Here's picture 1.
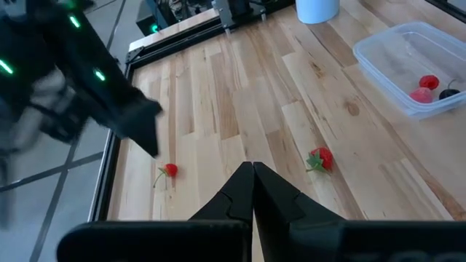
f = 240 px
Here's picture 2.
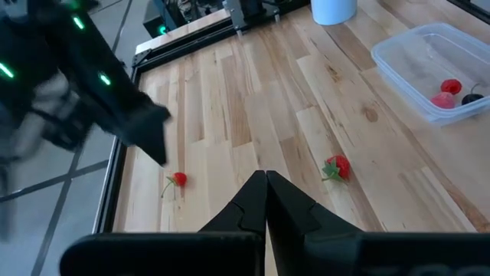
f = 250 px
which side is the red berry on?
Right.
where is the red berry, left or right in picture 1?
Right.
